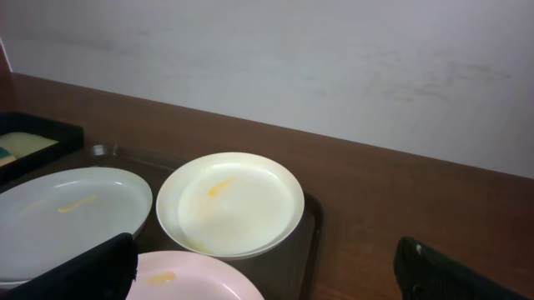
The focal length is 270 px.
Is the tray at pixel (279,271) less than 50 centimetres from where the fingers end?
Yep
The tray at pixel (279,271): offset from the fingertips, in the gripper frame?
1.5 centimetres to the right, 17.2 centimetres down, 14.0 centimetres forward
